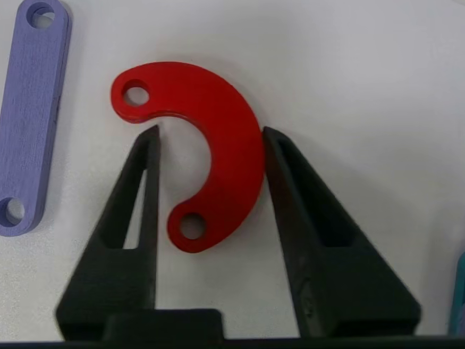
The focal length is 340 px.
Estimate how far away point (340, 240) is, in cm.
8.1
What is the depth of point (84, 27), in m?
0.133
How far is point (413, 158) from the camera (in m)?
0.127
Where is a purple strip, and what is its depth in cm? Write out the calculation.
Location: (28, 115)
Opposite edges: (0, 111), (57, 120)
Span in the image = √((57 − 0)² + (120 − 111)²) = 58 px
Real span ≈ 2.0 cm
Depth = focal length × real span / span in the image = 340 × 2.0 / 58 = 11.7 cm
